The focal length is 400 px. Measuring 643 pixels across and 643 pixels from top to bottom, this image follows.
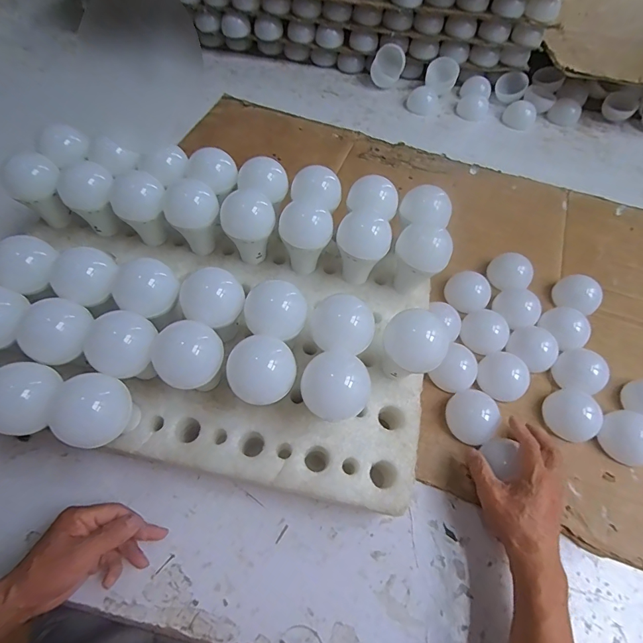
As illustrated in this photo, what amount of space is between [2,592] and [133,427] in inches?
6.41

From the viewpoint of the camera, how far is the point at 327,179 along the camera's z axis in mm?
525

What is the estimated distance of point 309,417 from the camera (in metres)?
0.435

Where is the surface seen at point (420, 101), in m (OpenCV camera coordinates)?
(0.221, -0.490, 0.889)

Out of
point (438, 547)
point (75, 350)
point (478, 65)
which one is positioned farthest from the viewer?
point (478, 65)

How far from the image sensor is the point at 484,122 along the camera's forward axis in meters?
0.877

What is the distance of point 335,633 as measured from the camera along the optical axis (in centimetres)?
39.6

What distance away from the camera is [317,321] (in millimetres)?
411

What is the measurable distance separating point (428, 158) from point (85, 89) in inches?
36.72

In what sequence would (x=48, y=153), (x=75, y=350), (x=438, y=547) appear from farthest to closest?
(x=48, y=153) → (x=438, y=547) → (x=75, y=350)

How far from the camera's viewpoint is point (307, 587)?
0.415 m

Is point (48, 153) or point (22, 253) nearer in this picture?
point (22, 253)

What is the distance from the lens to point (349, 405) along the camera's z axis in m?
0.376

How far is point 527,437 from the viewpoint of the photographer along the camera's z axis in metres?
0.440

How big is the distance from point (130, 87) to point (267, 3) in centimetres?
46.8

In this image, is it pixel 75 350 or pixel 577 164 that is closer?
pixel 75 350

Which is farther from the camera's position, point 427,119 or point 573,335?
point 427,119

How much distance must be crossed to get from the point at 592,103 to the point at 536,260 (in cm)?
53.4

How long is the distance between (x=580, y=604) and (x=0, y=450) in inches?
26.11

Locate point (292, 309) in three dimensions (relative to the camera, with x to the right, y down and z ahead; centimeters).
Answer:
(-3.0, -1.3, 41.3)

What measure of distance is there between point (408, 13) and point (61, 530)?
1.082 meters

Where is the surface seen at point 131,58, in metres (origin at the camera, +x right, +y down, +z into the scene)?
(-0.511, -0.709, 1.073)

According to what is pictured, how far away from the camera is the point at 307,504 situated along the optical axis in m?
0.457
